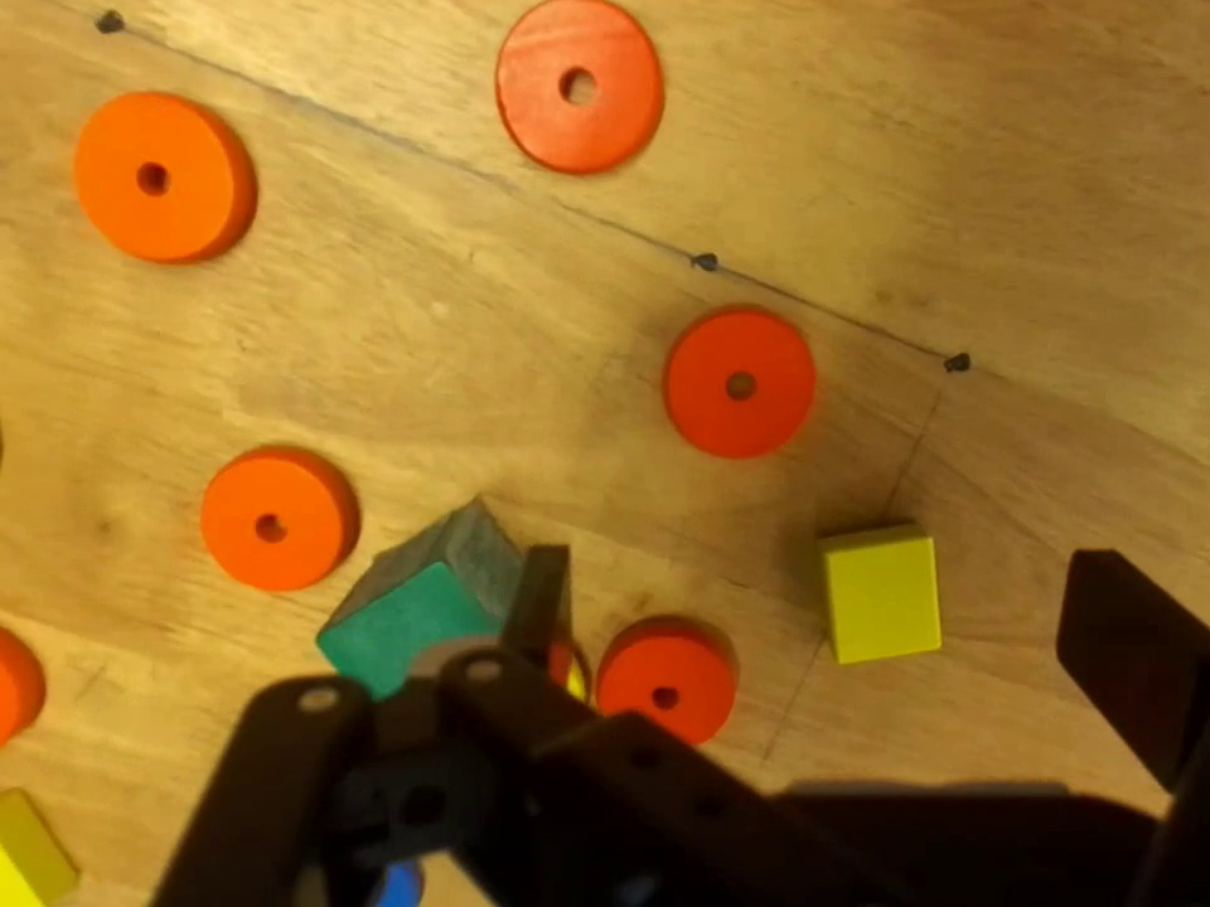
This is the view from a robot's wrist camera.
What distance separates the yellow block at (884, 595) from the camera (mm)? 230mm
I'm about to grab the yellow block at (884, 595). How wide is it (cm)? 2.8cm
